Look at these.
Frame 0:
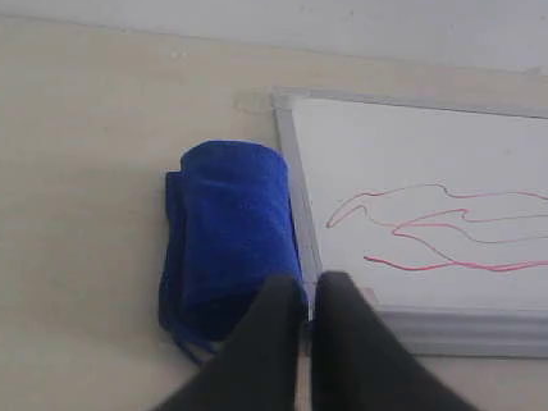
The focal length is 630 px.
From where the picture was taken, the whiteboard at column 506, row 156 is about 0.535m away.
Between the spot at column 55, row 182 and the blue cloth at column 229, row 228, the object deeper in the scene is the spot at column 55, row 182.
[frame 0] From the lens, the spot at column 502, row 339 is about 0.360m away.
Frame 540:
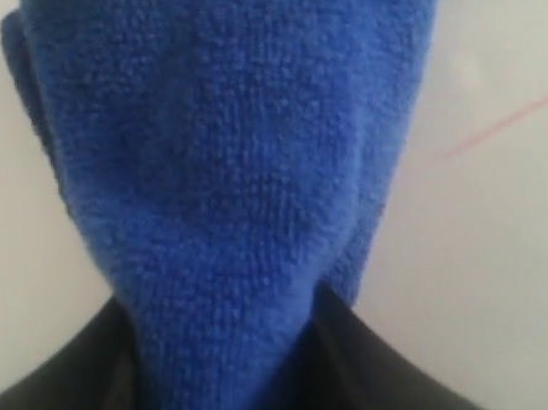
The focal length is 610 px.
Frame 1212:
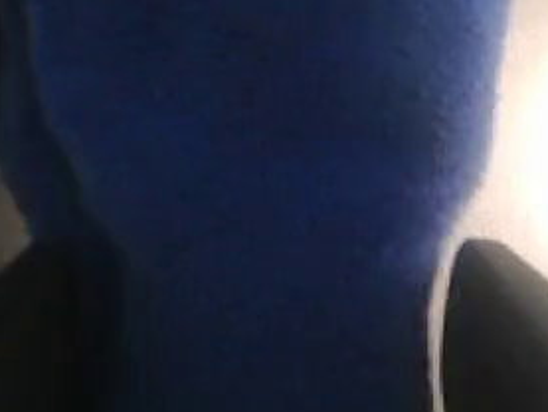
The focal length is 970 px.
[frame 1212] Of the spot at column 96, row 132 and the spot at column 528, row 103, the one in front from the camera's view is the spot at column 96, row 132.
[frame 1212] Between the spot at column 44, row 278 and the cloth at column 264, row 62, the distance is 0.036m.
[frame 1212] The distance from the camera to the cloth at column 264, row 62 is 0.098m.
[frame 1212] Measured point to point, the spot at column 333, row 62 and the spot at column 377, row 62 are 0.004m apart.
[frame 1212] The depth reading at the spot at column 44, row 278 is 0.111m.
